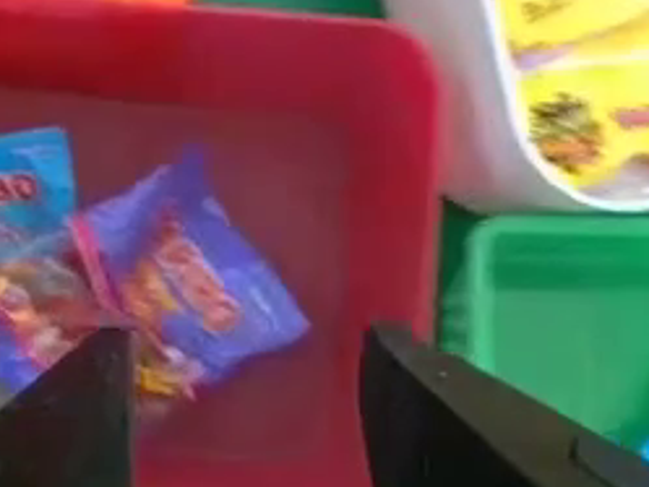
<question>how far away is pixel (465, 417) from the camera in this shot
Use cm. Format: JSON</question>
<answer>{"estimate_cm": 8.1}</answer>
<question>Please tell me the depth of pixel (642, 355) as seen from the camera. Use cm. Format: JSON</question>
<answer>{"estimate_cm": 28.4}</answer>
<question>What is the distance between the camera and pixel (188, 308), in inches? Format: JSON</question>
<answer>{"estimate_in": 9.8}</answer>
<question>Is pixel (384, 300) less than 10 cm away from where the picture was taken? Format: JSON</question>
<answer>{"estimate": false}</answer>
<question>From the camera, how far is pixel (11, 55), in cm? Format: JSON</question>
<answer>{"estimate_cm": 22.8}</answer>
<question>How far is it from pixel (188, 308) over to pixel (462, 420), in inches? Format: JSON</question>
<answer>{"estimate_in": 6.9}</answer>
